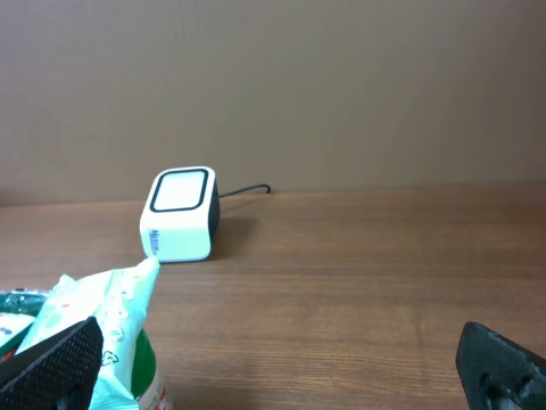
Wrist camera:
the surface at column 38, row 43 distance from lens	23.2in
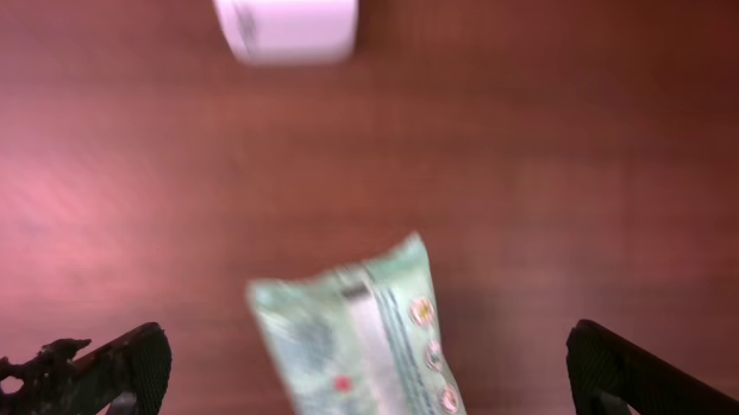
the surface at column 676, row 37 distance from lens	13.9in
